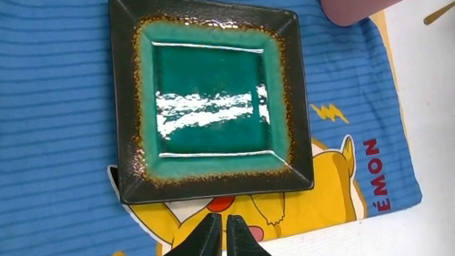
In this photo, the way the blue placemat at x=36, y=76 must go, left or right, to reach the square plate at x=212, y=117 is right.
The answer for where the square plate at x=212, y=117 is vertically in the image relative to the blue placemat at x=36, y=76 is down.
